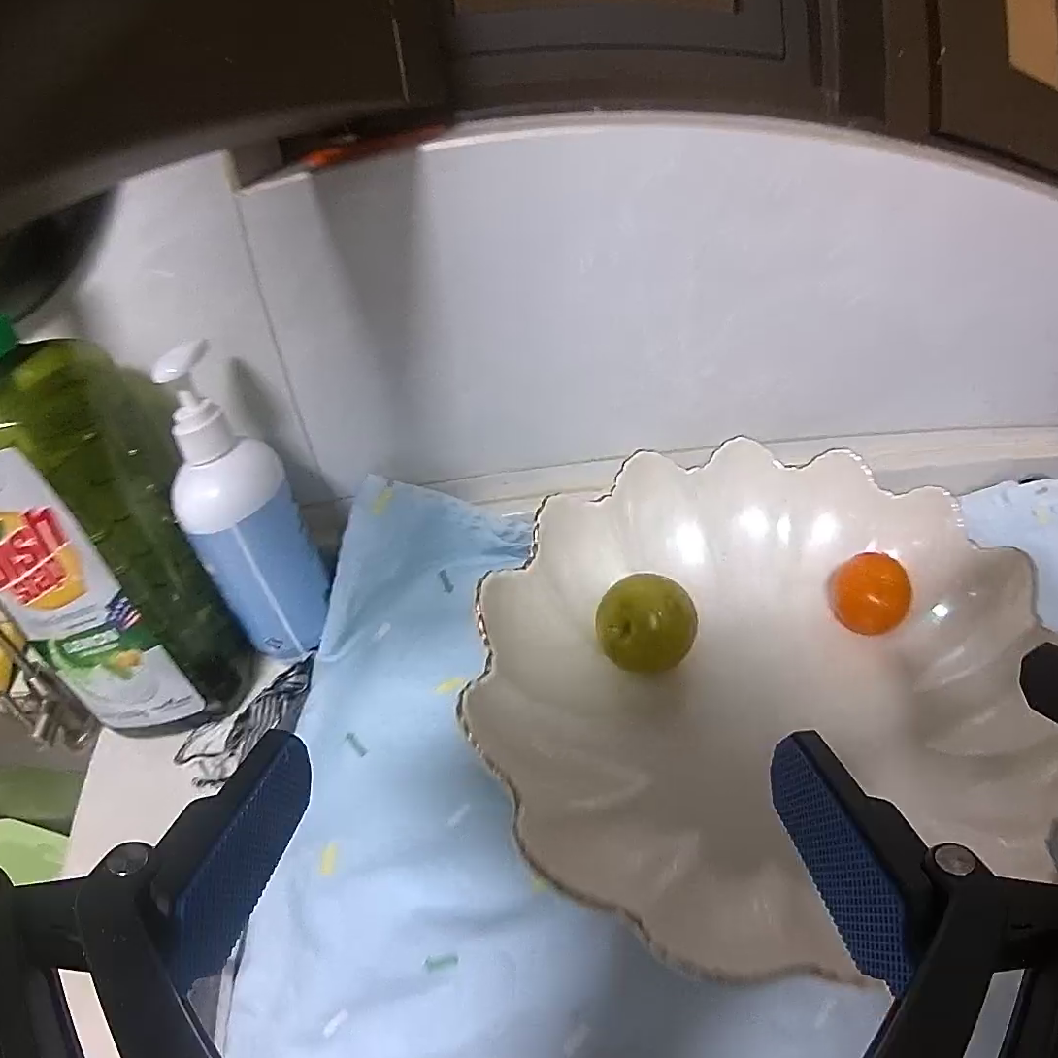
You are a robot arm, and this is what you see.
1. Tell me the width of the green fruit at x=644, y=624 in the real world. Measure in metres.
0.048 m.
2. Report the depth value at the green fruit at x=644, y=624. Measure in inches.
10.3 in.
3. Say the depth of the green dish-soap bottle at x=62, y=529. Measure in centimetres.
19.2 cm.
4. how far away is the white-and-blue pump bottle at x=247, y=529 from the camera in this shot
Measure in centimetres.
25.4 cm.
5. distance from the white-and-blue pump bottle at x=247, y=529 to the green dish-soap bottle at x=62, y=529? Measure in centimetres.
9.0 cm.
